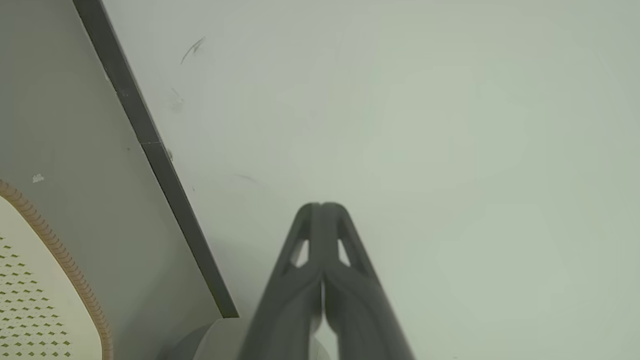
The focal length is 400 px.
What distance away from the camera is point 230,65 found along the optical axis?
651mm

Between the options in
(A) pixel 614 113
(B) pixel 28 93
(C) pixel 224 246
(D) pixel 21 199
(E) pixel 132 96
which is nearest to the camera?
(D) pixel 21 199

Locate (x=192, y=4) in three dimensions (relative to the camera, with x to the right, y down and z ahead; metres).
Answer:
(-0.194, -0.268, 0.600)

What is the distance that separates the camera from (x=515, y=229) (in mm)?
755

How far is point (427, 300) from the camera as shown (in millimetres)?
896

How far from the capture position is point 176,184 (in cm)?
81.1

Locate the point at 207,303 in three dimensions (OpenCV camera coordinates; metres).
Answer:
(-0.259, 0.285, 0.945)

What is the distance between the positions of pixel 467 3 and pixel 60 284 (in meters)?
0.605

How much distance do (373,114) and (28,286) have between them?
0.512m

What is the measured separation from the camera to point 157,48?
0.649 meters

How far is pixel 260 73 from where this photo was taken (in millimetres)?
651

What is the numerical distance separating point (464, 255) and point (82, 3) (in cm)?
81.4

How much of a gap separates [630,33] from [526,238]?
1.298ft

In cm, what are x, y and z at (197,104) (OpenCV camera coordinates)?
(-21.3, -13.2, 70.0)

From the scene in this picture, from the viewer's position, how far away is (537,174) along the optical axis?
68.4cm

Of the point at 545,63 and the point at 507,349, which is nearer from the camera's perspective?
the point at 545,63

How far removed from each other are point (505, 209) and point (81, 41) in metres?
0.779

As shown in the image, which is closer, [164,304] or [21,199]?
[21,199]

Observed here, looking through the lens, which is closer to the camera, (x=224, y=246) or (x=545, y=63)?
(x=545, y=63)

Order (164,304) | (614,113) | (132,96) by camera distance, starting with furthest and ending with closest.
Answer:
(164,304)
(132,96)
(614,113)

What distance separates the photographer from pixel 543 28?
54.8 centimetres

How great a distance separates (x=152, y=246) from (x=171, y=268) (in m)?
0.077

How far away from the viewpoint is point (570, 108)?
607mm
